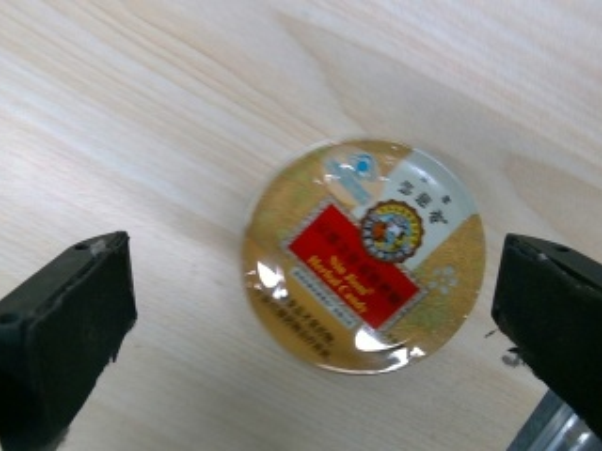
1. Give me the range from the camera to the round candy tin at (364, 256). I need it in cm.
12.0
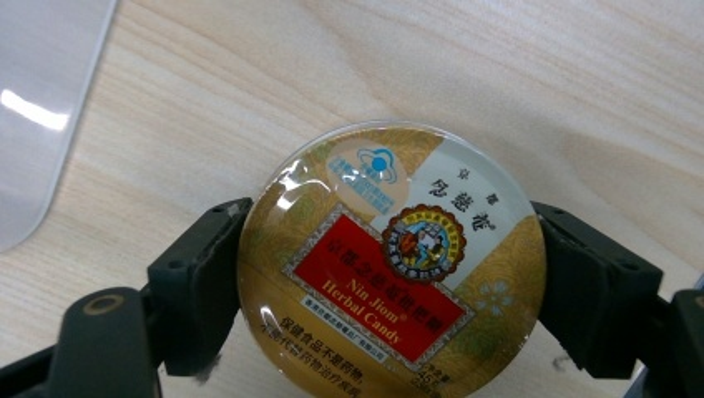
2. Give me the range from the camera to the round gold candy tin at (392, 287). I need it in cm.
7.2
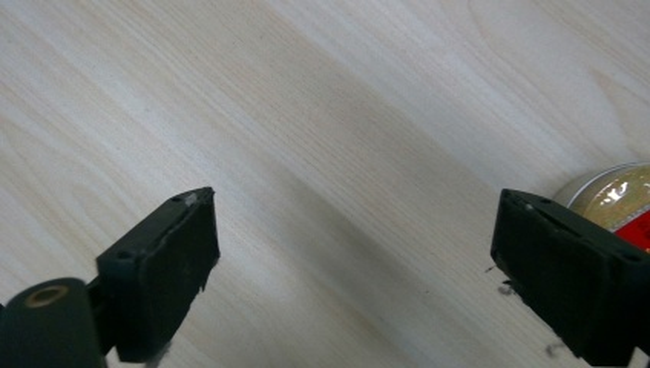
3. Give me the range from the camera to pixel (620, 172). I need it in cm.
12.6
